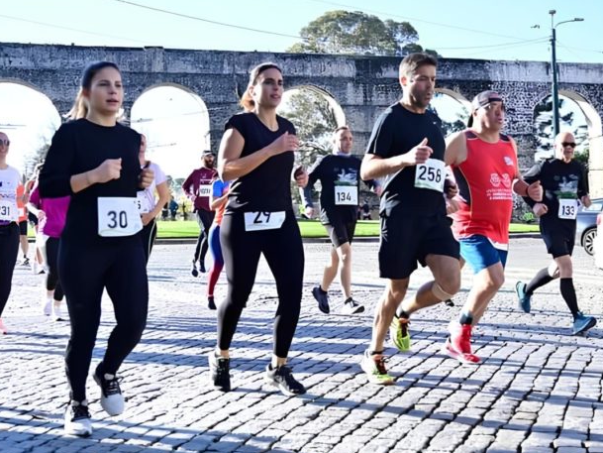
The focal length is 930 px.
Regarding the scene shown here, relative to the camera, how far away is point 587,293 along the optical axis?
10799mm

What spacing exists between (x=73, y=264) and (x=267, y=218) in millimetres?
1114

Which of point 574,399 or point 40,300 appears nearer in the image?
point 574,399

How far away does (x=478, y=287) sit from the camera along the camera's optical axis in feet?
18.4

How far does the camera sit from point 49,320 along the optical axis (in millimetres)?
8671

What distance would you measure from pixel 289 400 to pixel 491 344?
238cm

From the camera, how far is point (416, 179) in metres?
5.02

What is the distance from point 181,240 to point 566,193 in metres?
18.6

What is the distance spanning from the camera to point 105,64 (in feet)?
14.9

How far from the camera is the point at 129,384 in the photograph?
5.47 meters

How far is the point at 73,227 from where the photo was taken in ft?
14.2

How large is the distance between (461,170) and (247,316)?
3.46m

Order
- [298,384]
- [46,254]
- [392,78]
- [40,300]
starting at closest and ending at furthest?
1. [298,384]
2. [46,254]
3. [40,300]
4. [392,78]

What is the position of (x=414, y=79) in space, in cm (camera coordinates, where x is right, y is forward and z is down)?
(63, 515, -82)

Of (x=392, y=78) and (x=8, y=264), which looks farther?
(x=392, y=78)

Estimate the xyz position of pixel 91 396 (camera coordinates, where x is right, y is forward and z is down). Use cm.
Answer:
(-113, 511, 91)

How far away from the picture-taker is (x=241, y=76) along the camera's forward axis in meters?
37.1

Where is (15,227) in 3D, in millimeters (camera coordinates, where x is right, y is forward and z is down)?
(-2438, 8104, 6)

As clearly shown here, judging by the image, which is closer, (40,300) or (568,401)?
(568,401)

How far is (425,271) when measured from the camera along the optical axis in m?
13.7

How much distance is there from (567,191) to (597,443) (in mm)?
4292

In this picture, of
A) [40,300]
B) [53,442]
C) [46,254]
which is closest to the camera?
[53,442]

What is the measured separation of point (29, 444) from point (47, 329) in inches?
163
